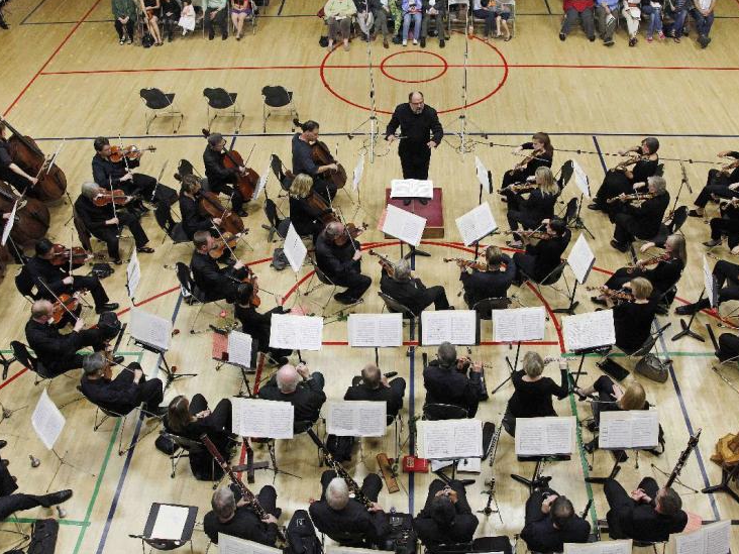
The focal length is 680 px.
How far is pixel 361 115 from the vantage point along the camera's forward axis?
573 inches

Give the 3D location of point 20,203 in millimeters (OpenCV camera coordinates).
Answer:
(-5458, -1154, 11097)

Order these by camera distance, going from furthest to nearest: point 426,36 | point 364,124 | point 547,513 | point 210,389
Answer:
1. point 426,36
2. point 364,124
3. point 210,389
4. point 547,513

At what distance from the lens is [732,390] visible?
8.78 m

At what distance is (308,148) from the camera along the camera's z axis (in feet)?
36.5

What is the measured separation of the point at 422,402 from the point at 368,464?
3.64 feet

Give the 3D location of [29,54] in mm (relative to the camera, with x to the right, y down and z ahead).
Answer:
(-8321, -5456, 17409)

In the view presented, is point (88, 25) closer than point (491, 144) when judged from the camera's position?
No

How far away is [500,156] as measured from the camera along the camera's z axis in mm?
13172

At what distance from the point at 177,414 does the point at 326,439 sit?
1.93 m

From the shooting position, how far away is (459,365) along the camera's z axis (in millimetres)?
7844

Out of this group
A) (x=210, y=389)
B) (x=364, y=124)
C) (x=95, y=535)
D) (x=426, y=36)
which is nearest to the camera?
(x=95, y=535)

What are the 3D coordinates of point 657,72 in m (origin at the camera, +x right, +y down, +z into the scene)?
(6.76, -4.81, 15.61)

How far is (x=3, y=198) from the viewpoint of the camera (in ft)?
37.3

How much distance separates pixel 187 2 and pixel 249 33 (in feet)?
5.42

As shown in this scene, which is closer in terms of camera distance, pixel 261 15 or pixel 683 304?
pixel 683 304

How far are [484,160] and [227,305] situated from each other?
5.75 meters

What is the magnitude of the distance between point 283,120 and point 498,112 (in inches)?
180

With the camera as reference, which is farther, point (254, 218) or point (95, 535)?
point (254, 218)

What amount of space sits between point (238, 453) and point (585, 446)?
4269 mm

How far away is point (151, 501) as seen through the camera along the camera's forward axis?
8096 mm

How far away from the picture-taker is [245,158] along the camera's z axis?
528 inches

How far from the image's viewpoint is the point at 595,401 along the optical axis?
7.84 metres
